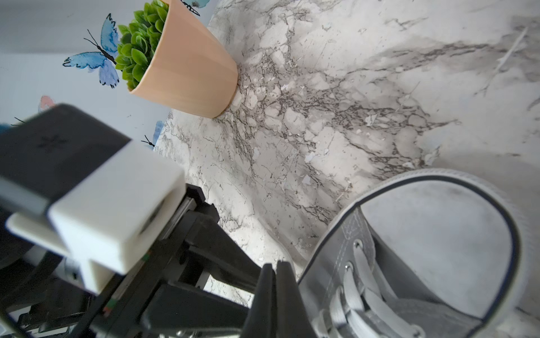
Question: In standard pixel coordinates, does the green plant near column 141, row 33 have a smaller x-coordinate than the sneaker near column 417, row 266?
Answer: yes

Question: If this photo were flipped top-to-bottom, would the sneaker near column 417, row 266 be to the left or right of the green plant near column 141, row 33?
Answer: right

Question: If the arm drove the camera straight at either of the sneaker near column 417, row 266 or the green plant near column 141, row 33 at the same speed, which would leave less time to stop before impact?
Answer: the sneaker

